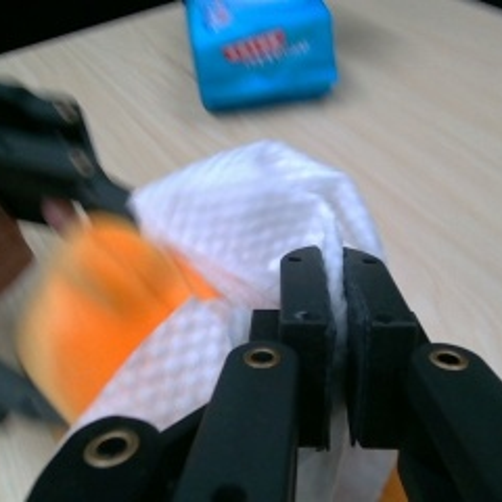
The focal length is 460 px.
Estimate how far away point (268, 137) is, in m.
0.35
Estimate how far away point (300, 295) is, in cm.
8.1
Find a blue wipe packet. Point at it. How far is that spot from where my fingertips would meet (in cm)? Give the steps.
Where the fingertips would meet: at (318, 277), depth ≈ 11.2 cm
Blue wipe packet: at (262, 40), depth ≈ 34.2 cm
Ahead = object depth - fingertip depth = 34.2 - 11.2 = 23.0 cm
Right of the fingertips ≈ -2.4 cm
Down from the fingertips ≈ -16.5 cm
Distance = √(ahead² + right² + down²) = √(23.0² + (-2.4)² + (-16.5)²) = 28.4 cm
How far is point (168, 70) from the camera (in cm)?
42.9
